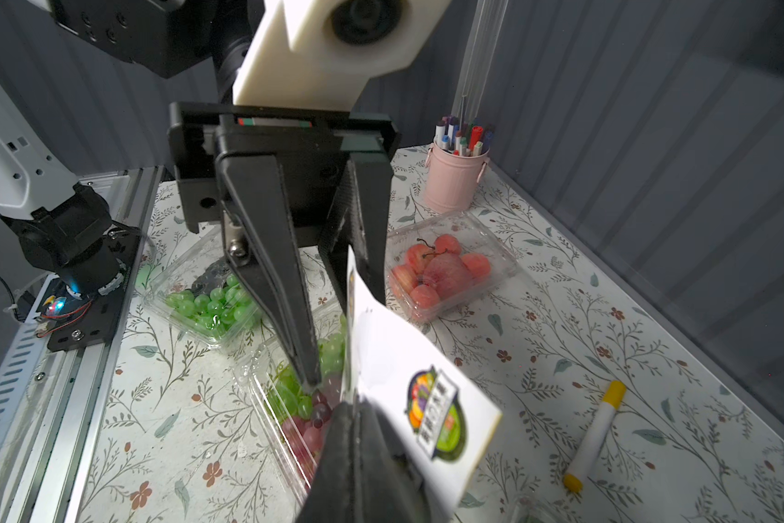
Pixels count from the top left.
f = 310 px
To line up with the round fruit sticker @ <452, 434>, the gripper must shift right.
